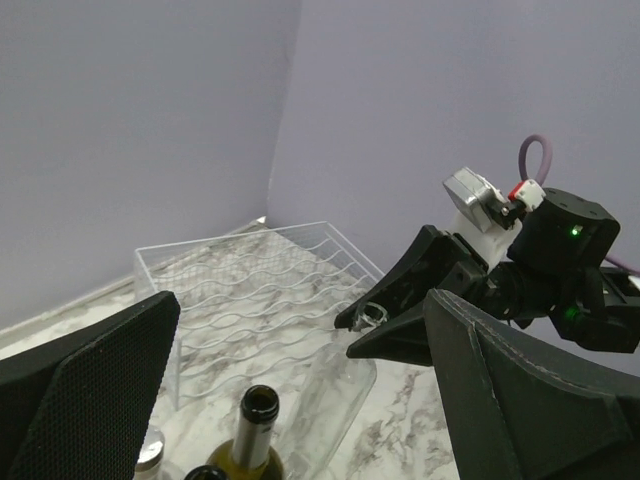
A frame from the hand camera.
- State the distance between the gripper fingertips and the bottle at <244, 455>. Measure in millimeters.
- 244 millimeters
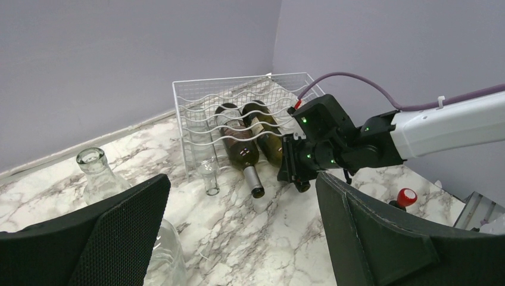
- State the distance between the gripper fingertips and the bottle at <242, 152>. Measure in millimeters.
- 448 millimeters
